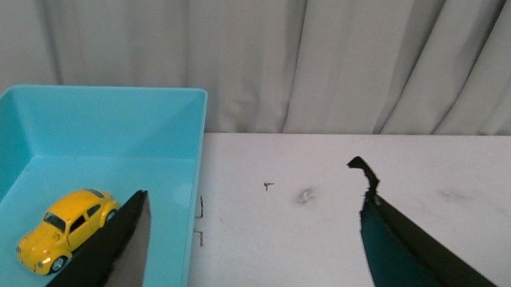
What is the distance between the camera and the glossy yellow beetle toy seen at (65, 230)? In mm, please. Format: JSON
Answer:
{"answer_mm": 371}
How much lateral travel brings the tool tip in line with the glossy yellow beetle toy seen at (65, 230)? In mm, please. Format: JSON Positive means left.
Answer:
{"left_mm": 143}
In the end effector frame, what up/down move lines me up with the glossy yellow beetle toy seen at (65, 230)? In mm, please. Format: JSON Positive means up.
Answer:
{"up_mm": -214}
